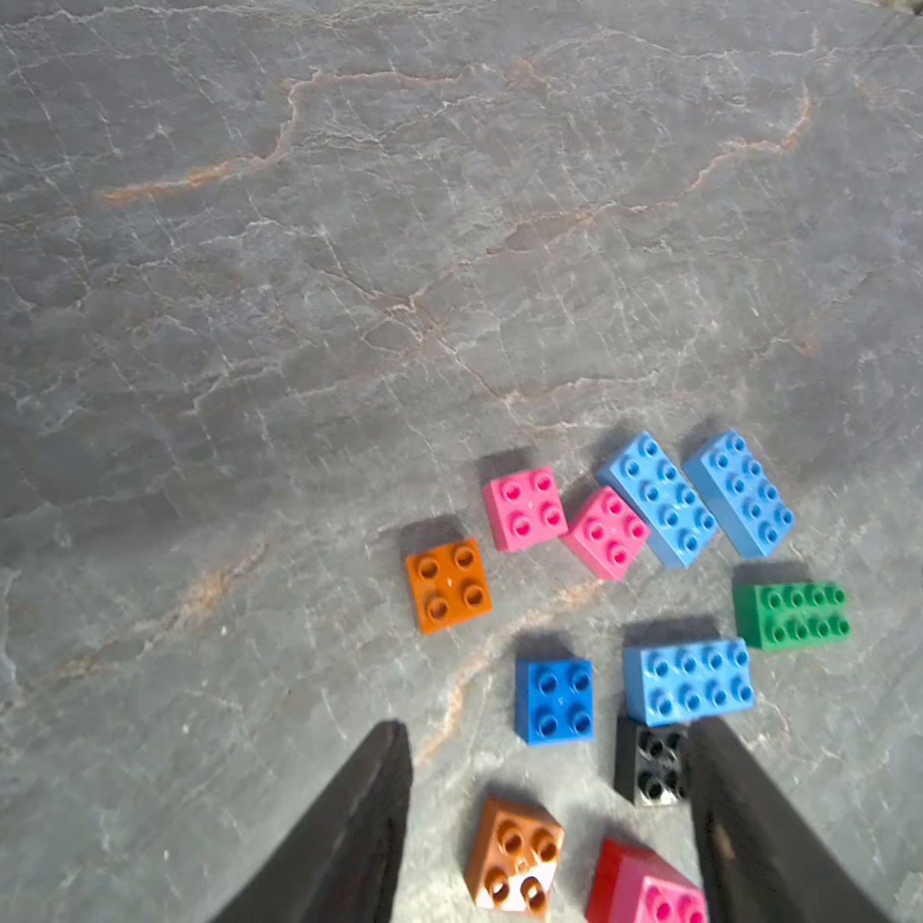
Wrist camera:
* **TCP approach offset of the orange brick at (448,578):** 0.12 meters
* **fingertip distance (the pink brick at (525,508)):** 0.15 meters
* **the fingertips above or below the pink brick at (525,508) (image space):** below
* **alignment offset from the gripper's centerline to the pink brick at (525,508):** 0.01 meters to the left / 0.04 meters down
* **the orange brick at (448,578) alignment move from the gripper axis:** 0.04 meters to the left / 0.06 meters down
